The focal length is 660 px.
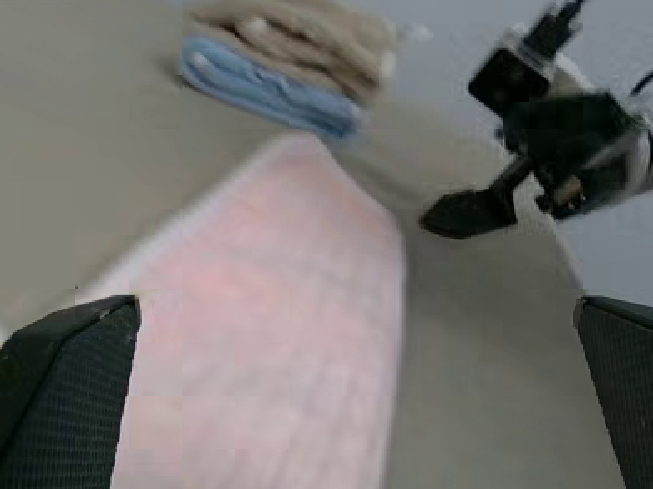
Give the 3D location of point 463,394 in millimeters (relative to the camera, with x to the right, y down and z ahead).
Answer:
(59, 66, 289)

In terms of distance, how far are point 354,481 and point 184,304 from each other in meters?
0.09

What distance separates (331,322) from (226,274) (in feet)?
0.17

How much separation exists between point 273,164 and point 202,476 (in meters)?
0.26

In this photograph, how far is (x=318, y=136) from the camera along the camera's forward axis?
1.669 ft

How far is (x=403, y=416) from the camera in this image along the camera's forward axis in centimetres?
25.9

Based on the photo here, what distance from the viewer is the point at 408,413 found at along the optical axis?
26.2 centimetres

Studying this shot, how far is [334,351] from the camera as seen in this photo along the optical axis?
0.894 ft

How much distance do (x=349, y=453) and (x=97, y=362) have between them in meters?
0.16

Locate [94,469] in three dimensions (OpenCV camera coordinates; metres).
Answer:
(-0.029, 0.028, 0.080)

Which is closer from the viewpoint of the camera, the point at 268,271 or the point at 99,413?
the point at 99,413

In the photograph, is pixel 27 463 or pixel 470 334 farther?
pixel 470 334

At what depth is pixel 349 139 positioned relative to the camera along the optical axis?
0.52 m

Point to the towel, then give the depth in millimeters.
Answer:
(274, 364), 249 millimeters

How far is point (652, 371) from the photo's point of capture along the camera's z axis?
8.4cm

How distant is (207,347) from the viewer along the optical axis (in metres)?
0.24

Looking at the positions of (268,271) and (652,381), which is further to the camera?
(268,271)

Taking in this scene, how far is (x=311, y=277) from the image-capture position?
0.31m
